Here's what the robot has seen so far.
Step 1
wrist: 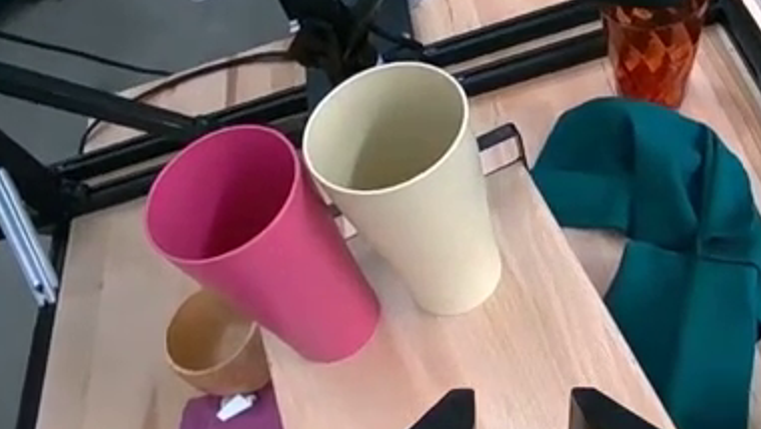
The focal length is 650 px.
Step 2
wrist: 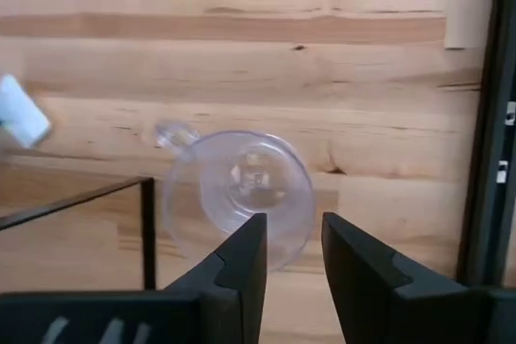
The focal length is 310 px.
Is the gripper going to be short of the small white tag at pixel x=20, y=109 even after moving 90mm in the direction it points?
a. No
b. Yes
b
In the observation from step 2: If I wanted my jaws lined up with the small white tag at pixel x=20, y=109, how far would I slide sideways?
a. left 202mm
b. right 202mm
a
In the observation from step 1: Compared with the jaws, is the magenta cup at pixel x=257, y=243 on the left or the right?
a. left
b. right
a
